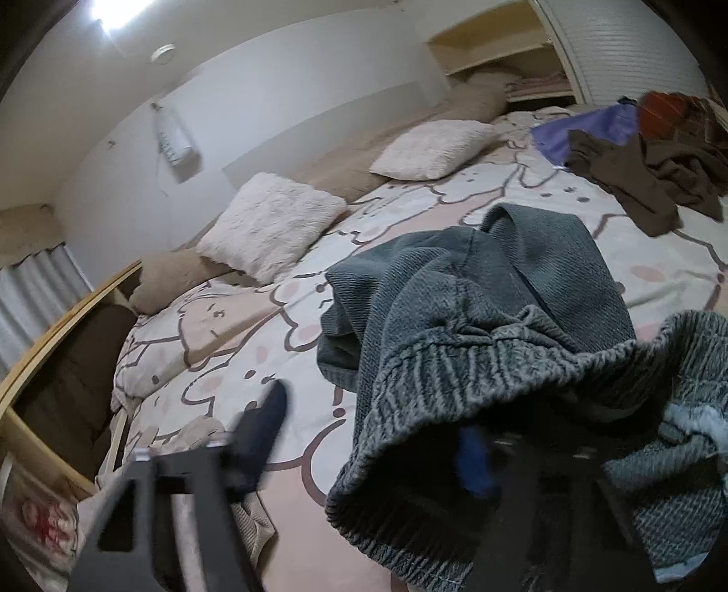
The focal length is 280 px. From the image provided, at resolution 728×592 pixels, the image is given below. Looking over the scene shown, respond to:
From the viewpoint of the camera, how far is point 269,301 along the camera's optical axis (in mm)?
598

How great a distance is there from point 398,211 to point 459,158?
0.264 metres

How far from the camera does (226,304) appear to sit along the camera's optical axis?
627 mm

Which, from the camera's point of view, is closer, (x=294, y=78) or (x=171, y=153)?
(x=171, y=153)

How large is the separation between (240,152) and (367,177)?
599 mm

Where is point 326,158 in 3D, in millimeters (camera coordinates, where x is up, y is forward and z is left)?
(638, 1035, 145)

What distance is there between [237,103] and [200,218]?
22.16 inches

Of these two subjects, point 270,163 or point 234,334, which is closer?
point 234,334

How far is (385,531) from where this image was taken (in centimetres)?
9.5

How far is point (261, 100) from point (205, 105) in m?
0.263

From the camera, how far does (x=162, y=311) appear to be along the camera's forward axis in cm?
78.0

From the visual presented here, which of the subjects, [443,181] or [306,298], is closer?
[306,298]

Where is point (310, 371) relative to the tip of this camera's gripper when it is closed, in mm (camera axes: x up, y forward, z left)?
(-47, 237, 69)

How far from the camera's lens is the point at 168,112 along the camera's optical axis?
0.751 meters

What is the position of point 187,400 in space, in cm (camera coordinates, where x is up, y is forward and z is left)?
(-17.1, 44.6, 33.5)

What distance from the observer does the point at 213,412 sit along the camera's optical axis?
388mm

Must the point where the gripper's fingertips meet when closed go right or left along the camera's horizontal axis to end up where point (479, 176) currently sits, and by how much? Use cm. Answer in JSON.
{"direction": "right", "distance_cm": 30.7}

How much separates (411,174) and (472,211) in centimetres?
34.2

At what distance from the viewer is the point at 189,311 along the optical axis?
0.608 meters

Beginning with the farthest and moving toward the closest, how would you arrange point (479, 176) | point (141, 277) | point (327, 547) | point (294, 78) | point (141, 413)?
point (294, 78) > point (141, 277) > point (479, 176) > point (141, 413) > point (327, 547)

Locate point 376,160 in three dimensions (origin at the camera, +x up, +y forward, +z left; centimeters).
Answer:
(55.3, 91.6, -5.7)

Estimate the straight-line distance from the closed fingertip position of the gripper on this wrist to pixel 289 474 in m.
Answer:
0.186

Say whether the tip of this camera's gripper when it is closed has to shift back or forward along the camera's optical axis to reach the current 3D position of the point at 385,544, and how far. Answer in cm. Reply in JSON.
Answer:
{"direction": "back", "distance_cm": 3.7}

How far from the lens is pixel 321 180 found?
0.936 meters

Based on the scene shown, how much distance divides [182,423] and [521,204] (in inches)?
28.76

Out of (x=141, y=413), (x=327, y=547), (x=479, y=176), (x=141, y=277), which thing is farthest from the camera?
(x=141, y=277)

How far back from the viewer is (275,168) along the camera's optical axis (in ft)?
3.610
